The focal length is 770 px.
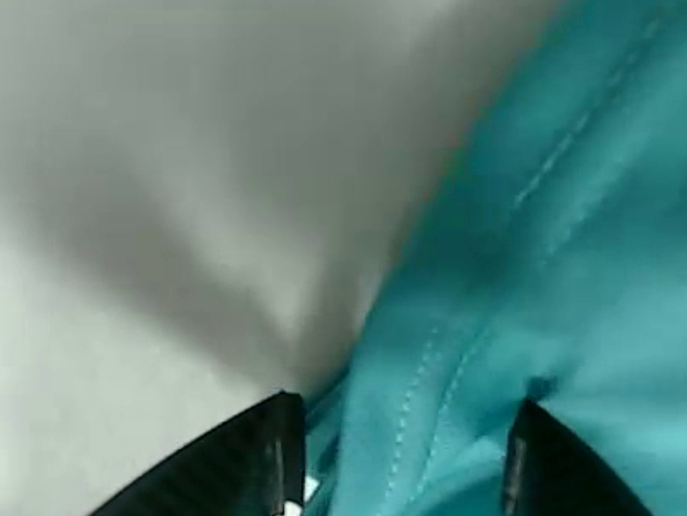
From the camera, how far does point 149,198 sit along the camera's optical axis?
0.372ft

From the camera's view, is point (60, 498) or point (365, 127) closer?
point (365, 127)

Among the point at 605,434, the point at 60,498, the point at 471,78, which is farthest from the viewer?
the point at 60,498

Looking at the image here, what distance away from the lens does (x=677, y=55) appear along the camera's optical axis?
98 mm

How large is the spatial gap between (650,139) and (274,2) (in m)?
0.052

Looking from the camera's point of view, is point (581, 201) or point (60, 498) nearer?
point (581, 201)

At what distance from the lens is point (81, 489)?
144 millimetres

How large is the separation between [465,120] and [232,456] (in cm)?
5.8

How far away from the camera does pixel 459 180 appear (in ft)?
0.355

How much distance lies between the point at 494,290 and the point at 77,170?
0.063m

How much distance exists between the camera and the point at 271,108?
105 mm

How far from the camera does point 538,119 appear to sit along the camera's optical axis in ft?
0.340

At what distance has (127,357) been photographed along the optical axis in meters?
0.128

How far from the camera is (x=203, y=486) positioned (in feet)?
0.345

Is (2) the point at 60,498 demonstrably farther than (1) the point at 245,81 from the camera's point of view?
Yes

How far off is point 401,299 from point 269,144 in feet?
0.099

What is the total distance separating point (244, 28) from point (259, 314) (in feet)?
0.140

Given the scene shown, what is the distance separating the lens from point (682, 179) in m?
0.106

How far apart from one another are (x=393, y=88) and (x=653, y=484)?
7.8 centimetres

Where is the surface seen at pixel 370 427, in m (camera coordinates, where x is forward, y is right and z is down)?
(0.122, 0.004, 0.027)

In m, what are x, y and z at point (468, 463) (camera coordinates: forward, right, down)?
(0.129, 0.021, 0.035)

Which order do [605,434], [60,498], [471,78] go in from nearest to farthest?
1. [471,78]
2. [605,434]
3. [60,498]

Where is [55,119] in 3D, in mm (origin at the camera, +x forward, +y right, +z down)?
(110, -40, -19)
